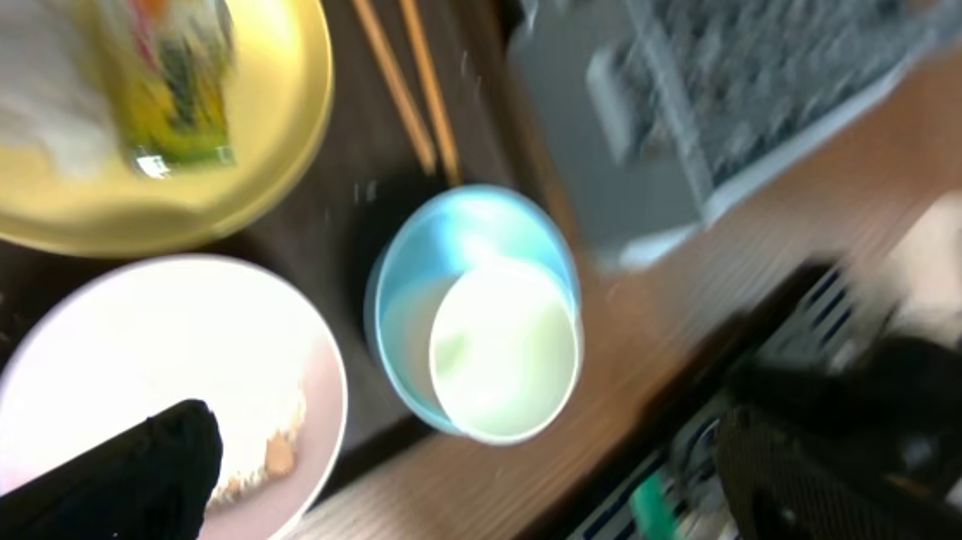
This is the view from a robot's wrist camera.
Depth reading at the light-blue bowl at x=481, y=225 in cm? 31.0 centimeters
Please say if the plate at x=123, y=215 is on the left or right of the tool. left
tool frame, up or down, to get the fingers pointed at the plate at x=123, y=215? down
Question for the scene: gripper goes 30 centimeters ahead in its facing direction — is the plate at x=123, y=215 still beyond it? no
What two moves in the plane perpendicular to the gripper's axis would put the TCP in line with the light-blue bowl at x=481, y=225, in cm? right: 0.8 centimeters, down: 5.9 centimeters
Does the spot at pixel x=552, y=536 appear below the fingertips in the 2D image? yes
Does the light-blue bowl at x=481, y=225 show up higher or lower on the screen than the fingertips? higher
